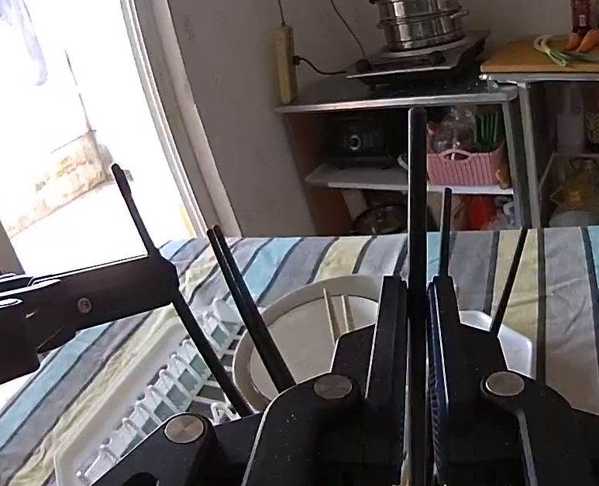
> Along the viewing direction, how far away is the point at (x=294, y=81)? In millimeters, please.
That's 1397 mm.
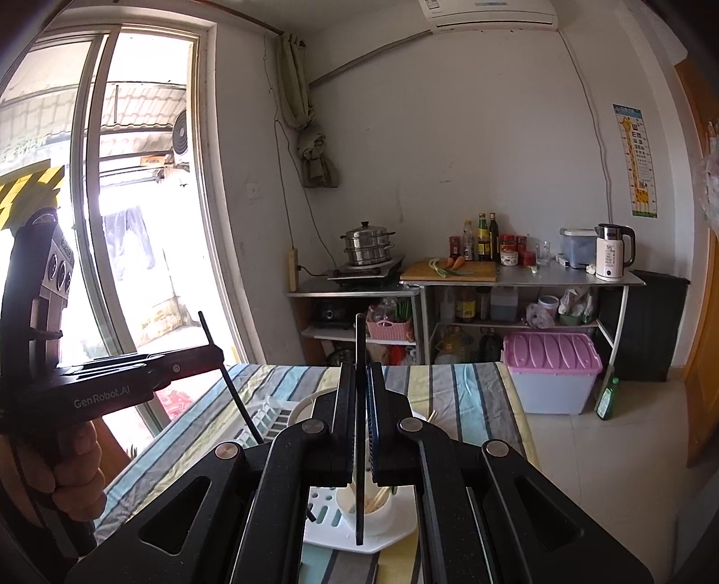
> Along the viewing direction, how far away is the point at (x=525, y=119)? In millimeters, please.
That's 1068 mm.
